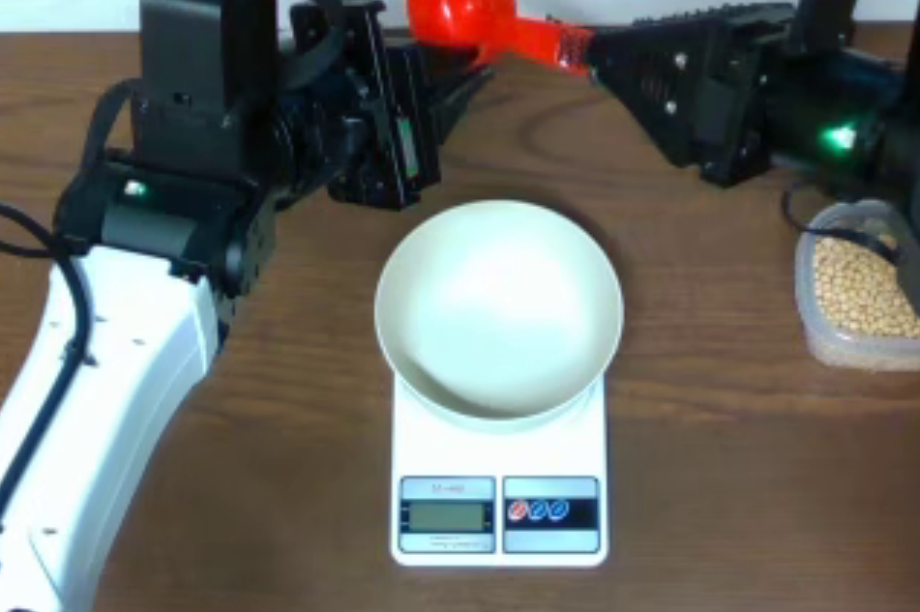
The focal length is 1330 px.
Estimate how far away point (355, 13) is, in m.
0.643
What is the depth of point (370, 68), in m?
0.654
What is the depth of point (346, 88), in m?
0.650
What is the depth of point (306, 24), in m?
0.676
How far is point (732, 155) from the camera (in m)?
0.596
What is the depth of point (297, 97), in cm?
63.6
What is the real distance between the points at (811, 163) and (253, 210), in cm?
25.2
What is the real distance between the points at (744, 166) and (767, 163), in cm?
2.0
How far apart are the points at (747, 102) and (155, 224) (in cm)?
26.4
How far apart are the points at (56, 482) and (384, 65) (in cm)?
29.0
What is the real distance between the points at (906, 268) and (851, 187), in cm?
7.1
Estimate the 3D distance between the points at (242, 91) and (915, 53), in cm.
28.5
